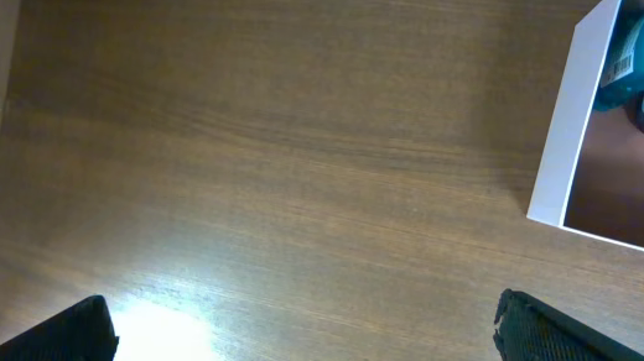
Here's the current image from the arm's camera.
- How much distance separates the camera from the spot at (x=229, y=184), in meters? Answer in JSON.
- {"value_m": 0.472}
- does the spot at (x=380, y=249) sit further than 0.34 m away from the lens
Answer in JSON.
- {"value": true}
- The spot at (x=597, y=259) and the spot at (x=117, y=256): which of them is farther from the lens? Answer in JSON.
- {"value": "spot at (x=117, y=256)"}
